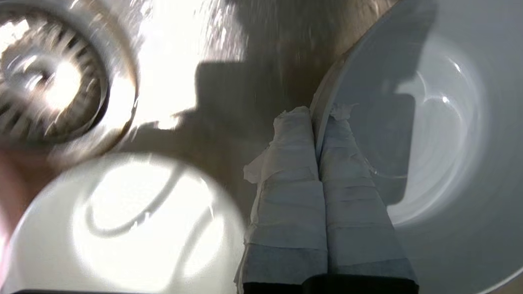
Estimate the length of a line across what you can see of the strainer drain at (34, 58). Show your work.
True span ≈ 8.2 cm
Opposite edges: (34, 8), (34, 143)
Span in pixels = 143 - 8 = 135 px
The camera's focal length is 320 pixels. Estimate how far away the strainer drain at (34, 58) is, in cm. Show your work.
Depth = focal length · true span / span in pixels = 320 · 8.2 / 135 = 19.4 cm
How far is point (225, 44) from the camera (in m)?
0.21
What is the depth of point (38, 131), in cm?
20.1
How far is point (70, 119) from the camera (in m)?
0.20
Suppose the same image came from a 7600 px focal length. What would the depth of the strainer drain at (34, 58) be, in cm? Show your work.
Depth = focal length · true span / span in pixels = 7600 · 8.2 / 135 = 461.6 cm
